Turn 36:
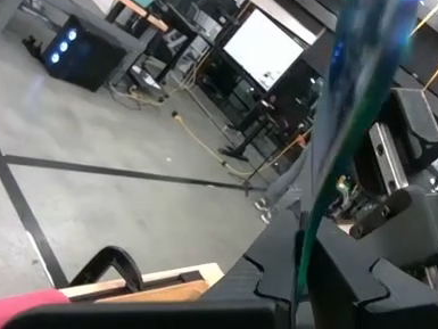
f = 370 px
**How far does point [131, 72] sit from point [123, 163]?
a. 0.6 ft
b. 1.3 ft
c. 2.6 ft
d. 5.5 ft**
d

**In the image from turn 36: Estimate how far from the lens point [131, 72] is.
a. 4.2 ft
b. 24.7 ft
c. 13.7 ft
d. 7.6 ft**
c

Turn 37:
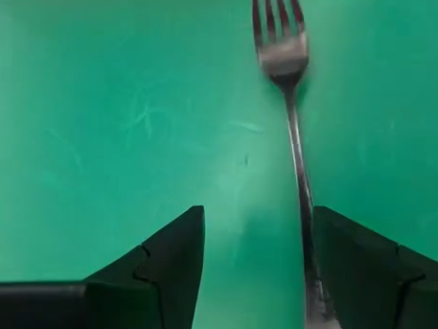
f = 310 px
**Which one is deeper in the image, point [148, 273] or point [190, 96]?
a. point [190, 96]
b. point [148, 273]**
a

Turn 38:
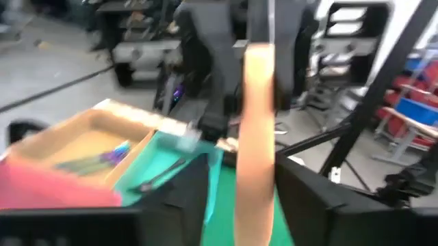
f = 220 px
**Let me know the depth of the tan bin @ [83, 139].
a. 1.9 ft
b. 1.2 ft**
a

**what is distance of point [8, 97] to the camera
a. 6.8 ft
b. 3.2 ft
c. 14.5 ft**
a

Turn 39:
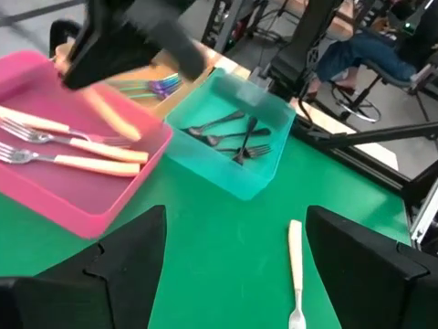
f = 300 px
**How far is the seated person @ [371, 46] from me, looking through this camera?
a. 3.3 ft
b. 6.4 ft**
b

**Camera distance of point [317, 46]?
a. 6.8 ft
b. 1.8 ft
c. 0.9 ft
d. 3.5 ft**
b

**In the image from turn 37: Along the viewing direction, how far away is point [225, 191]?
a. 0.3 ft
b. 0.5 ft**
b

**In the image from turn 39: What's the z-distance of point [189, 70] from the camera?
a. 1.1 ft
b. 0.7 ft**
b

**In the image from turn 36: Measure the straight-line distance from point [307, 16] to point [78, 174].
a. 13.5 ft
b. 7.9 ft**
a

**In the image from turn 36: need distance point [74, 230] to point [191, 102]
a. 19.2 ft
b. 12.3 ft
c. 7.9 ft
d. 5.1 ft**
b

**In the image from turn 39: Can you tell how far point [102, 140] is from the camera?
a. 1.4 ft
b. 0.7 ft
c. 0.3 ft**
a

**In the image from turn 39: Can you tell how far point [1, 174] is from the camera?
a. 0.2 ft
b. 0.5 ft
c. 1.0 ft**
c

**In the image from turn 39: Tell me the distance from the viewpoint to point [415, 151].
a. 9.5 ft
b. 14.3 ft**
a

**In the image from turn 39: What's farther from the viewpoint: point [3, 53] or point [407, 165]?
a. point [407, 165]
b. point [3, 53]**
a

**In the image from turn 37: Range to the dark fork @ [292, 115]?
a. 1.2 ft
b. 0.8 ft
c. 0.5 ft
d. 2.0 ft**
c

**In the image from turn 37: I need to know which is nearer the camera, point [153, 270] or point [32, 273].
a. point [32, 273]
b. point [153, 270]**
b

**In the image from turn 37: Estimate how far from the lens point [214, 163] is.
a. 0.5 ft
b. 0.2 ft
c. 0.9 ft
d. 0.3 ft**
a

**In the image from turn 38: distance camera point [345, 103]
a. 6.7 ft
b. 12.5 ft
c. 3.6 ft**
b

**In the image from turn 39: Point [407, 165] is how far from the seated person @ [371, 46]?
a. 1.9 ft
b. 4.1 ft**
b

